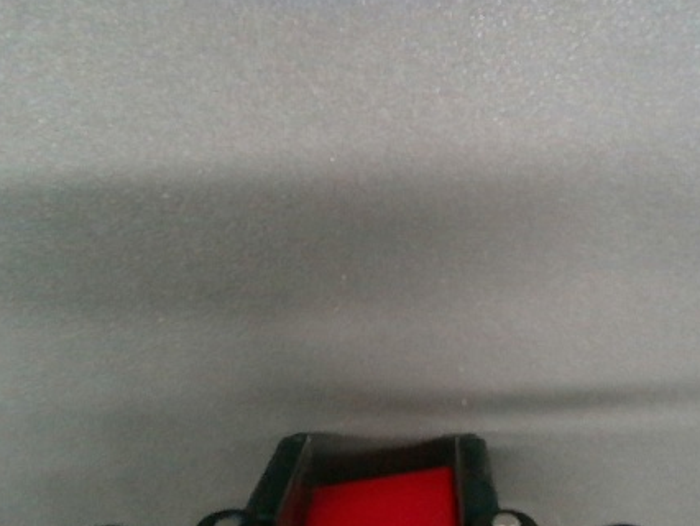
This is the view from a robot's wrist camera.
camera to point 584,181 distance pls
about 13.4 cm
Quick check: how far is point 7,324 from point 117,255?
about 3.1 cm
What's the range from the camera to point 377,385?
about 14.9 cm
